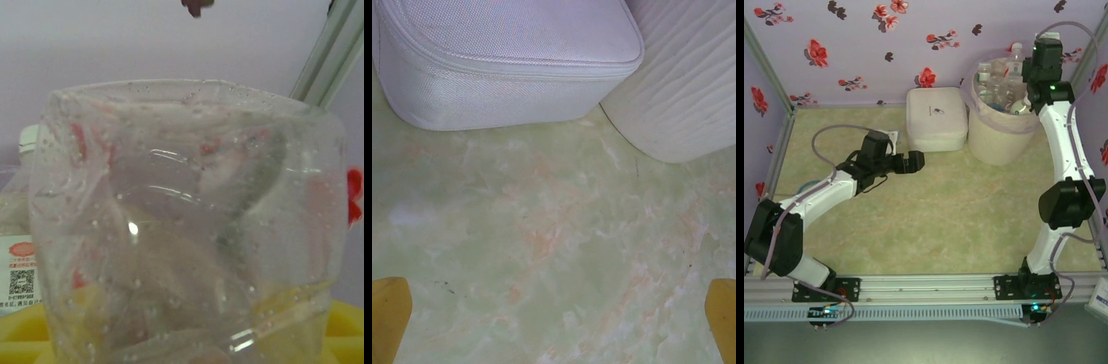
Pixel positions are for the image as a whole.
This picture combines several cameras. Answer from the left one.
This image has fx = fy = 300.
### Roughly how much farther back than pixel (363, 320) is pixel (115, 80)? Measure in centimetres.
22.3 cm.

### Between the white-labelled bottle located at (7, 283) and the metal frame post located at (337, 45), what's closest to the camera?
The white-labelled bottle.

### What's the depth of pixel (339, 25) in this frame? Measure in centimetres.
30.8 cm.

### Which lies at a shorter distance from the camera: pixel (4, 142) or pixel (294, 63)?
Pixel (4, 142).

### What depth does the camera see pixel (347, 127) at? Measure in centimetres.
34.2 cm.

### I'd like the distance from the camera to pixel (14, 135). Measure in centimetres.
29.5 cm.

